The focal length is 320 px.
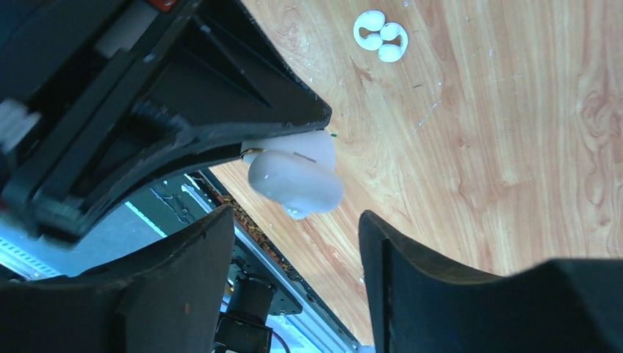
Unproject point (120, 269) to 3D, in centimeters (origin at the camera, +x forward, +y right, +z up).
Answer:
(7.6, -4.6, -2.3)

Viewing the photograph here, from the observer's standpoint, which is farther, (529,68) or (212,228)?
(529,68)

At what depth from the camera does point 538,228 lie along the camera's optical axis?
0.342 m

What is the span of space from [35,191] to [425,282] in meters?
0.087

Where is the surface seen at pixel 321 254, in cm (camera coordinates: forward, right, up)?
(43.9, 1.8, -11.0)

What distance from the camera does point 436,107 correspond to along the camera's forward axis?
27.2 cm

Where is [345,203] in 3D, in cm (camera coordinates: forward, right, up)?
(36.8, 4.3, -3.3)

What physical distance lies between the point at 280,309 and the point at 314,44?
1.493 feet

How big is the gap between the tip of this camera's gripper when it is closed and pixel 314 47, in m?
0.162

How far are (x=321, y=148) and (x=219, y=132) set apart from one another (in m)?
0.058

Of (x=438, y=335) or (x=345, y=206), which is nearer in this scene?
(x=438, y=335)

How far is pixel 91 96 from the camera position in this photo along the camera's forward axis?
8.1 centimetres

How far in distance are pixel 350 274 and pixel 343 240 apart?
8.1 centimetres

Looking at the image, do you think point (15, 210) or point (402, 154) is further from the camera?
point (402, 154)

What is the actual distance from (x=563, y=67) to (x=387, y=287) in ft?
0.809

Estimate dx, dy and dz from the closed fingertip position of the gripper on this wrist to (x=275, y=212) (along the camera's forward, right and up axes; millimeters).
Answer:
(248, -35, -29)

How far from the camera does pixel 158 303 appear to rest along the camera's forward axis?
74 millimetres

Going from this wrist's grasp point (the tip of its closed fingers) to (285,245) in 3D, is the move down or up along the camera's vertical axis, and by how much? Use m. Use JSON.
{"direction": "down", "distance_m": 0.080}

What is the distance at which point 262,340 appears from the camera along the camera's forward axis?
405 millimetres

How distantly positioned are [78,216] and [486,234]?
0.393 metres

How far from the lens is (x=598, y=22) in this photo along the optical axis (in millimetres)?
213

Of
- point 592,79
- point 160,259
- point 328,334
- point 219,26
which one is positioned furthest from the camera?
point 328,334

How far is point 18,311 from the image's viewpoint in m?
0.043

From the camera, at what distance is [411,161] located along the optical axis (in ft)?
1.028

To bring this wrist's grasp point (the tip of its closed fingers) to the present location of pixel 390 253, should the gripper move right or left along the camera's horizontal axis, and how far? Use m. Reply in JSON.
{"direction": "right", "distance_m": 0.030}

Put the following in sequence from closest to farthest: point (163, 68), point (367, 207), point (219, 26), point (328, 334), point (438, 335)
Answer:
point (438, 335) < point (163, 68) < point (219, 26) < point (367, 207) < point (328, 334)

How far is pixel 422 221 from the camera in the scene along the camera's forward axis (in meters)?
0.365
